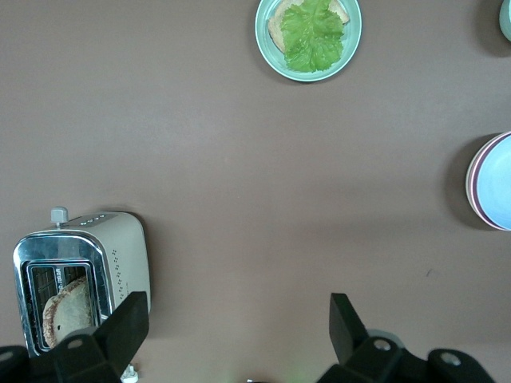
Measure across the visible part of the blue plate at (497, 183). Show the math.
Real span ≈ 14.1 cm
Edges: (493, 148), (493, 222)
Span in pixels = 222 − 148 = 74 px
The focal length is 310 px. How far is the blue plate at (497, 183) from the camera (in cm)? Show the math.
Distance from the camera = focal length × real span ÷ span in pixels = 310 × 14.1 ÷ 74 = 59.1 cm
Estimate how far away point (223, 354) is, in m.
0.692
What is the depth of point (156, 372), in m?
0.702
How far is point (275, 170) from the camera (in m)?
0.634
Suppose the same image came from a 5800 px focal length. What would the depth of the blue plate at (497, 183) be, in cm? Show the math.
Distance from the camera = focal length × real span ÷ span in pixels = 5800 × 14.1 ÷ 74 = 1105.1 cm
